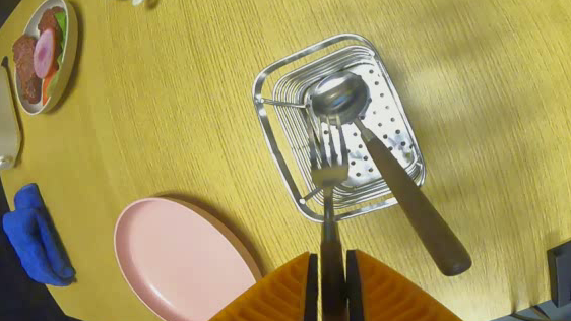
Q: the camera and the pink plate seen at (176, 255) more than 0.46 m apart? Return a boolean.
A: false
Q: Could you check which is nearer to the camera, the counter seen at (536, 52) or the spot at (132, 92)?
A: counter seen at (536, 52)
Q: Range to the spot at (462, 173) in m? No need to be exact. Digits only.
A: 0.24
